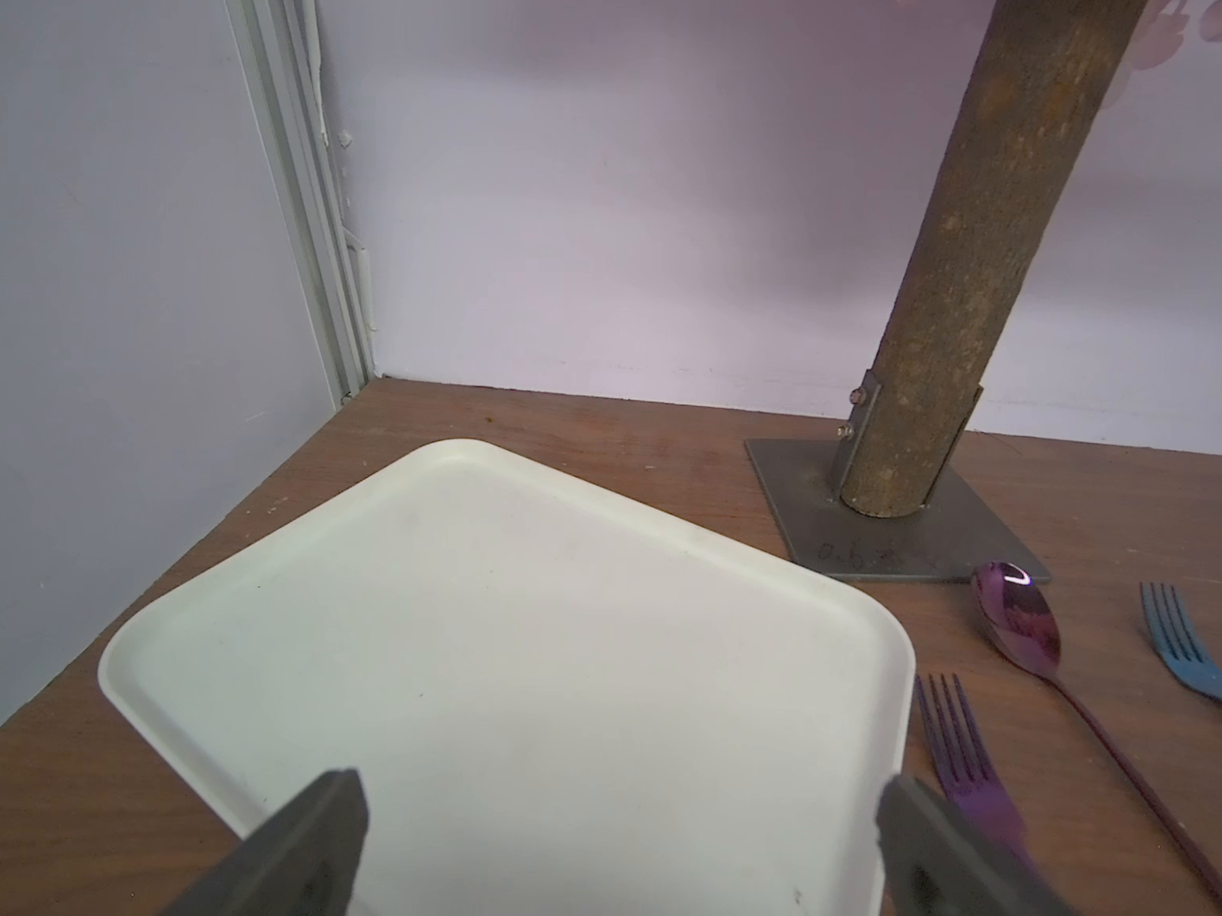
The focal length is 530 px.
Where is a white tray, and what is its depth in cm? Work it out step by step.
Position in the image: (611, 703)
Opposite edges: (99, 677), (911, 677)
Span in the image = 911 - 99 = 812 px
Real span ~ 38.1 cm
Depth = focal length * real span / span in the image = 530 * 38.1 / 812 = 24.9 cm
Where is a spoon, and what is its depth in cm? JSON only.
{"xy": [1012, 605], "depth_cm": 28.0}
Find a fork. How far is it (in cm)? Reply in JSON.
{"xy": [1180, 647], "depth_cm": 27.9}
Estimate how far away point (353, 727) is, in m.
0.231
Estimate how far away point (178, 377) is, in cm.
32.6
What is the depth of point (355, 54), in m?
0.401
